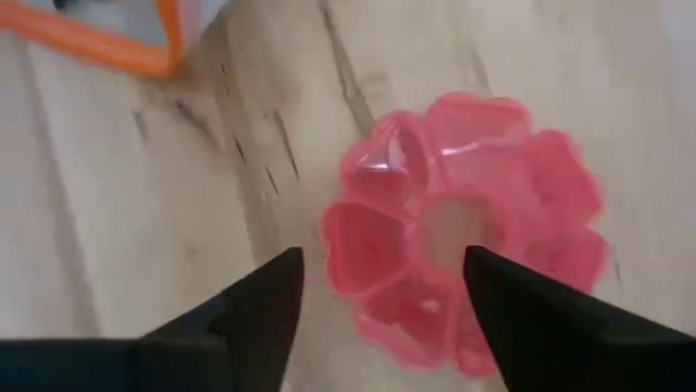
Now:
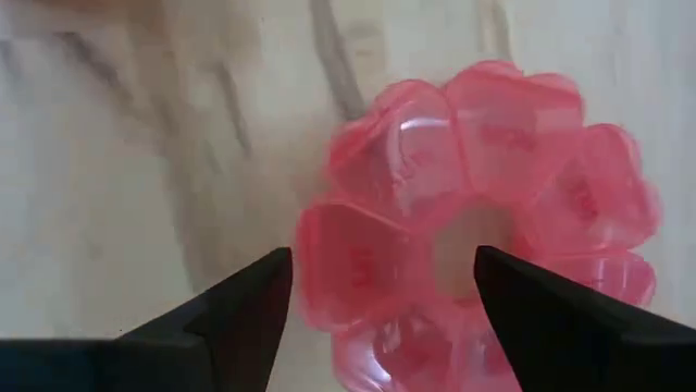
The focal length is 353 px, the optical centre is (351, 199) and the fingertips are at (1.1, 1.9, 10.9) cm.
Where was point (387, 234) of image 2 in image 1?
[388, 221]
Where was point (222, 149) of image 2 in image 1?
[277, 171]
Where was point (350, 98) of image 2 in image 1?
[368, 126]
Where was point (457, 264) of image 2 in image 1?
[444, 242]
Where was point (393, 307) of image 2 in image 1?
[397, 278]
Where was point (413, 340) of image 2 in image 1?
[414, 303]
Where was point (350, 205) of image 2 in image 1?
[359, 202]
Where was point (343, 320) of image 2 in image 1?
[360, 289]
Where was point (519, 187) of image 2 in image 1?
[486, 181]
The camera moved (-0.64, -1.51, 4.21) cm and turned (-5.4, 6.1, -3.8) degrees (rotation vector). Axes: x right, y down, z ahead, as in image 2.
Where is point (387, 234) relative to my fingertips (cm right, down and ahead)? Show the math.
Match in image 1: (388, 221)
Lens distortion: small
Without the rotation = (388, 221) rotated by (5.4, -6.1, 3.8) degrees = (350, 189)
Parallax in y = 189 − 234 = -45 px
Pixels from centre = 189 − 199 = -10 px
Depth = (focal length × move down − pixels from centre × move ahead) / parallax = (353 × (-1.51) − (-10) × 4.21) / (-45) = (-533.03 − (-42.1)) / (-45) = -490.93 / (-45) = 10.9 cm
Right of the camera = (x − centre x) × depth / focal length = (387 − 351) × 10.9 / 353 = 1.1 cm
Down from the camera = (y − centre y) × depth / focal length = (234 − 199) × 10.9 / 353 = 1.1 cm
From the fingertips = (right, down, depth) − fingertips = (1.1, 1.1, 10.9) − (1.1, 1.9, 10.9) = (0.0, -0.8, 0.0) cm
Would the fingertips close on that exact spot? yes
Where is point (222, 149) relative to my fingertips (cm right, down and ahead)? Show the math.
Match in image 1: (277, 171)
Lens distortion: small
Without the rotation = (277, 171) rotated by (5.4, -6.1, 3.8) degrees = (239, 130)
Parallax in y = 130 − 149 = -19 px
Pixels from centre = 130 − 199 = -69 px
Depth = (focal length × move down − pixels from centre × move ahead) / parallax = (353 × (-1.51) − (-69) × 4.21) / (-19) = (-533.03 − (-290.49)) / (-19) = -242.54 / (-19) = 12.8 cm
Right of the camera = (x − centre x) × depth / focal length = (222 − 351) × 12.8 / 353 = -4.7 cm
Down from the camera = (y − centre y) × depth / focal length = (149 − 199) × 12.8 / 353 = -1.8 cm
From the fingertips = (right, down, depth) − fingertips = (-4.7, -1.8, 12.8) − (1.1, 1.9, 10.9) = (-5.8, -3.7, 1.9) cm
Would the fingertips close on that exact spot? no
